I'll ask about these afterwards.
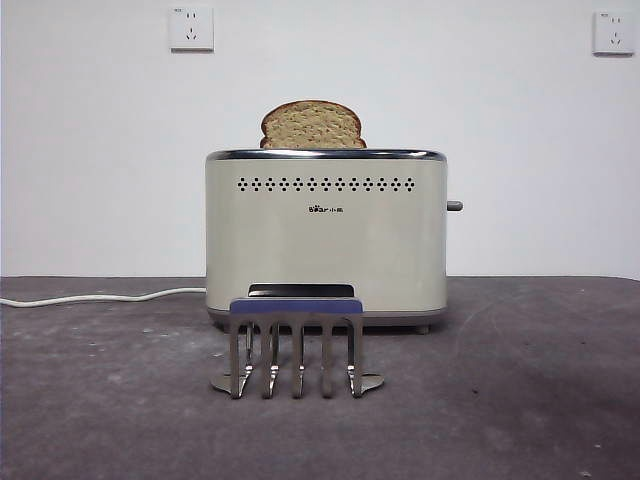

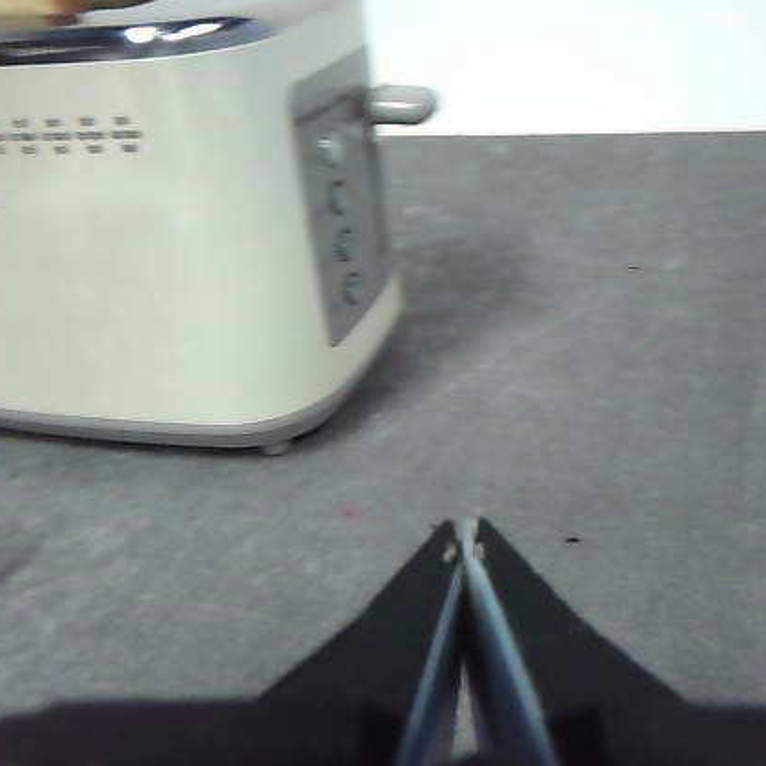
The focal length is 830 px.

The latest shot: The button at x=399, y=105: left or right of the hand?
For the button at x=399, y=105, it's left.
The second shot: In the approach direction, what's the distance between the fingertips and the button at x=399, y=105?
About 0.266m, forward only.
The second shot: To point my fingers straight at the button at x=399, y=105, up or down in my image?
Move up in the image.
